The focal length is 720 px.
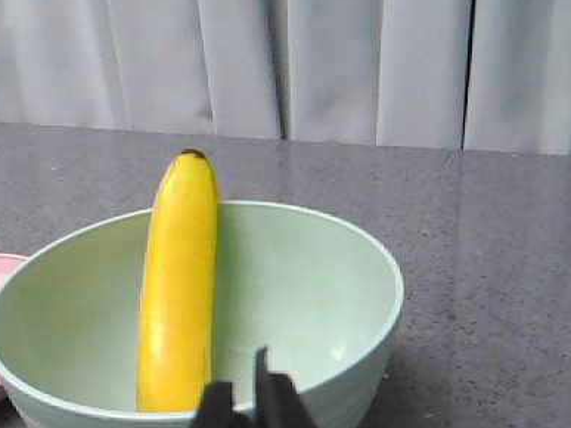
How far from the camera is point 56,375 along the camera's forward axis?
36.8 cm

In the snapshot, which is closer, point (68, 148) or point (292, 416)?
point (292, 416)

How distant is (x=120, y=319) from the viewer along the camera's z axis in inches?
16.51

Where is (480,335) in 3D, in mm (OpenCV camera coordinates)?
(123, 77, 470)

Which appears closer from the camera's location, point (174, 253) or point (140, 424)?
point (140, 424)

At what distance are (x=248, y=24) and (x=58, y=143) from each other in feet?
0.901

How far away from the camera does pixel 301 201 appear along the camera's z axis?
0.680 meters

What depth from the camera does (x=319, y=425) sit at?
0.286 metres

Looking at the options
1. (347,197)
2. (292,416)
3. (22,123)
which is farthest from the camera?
(22,123)

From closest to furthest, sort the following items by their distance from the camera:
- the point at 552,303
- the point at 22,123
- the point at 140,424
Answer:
the point at 140,424 → the point at 552,303 → the point at 22,123

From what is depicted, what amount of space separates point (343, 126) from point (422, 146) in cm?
9.1

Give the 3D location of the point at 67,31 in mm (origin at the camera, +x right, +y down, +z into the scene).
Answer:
(-266, -221, 877)

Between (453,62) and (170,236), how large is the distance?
0.456m

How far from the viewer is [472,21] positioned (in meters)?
0.738

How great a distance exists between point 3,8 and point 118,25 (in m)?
0.165

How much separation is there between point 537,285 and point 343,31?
370mm

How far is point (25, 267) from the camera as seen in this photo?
37.3cm

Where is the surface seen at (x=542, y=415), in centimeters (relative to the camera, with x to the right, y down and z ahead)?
(13.7, 10.8, 40.1)

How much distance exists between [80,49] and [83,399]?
0.605 metres

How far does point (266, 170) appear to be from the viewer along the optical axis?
0.755 m

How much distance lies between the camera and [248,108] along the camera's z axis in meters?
0.838

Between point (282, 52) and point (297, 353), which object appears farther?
point (282, 52)

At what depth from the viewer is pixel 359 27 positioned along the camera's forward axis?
77.6 cm
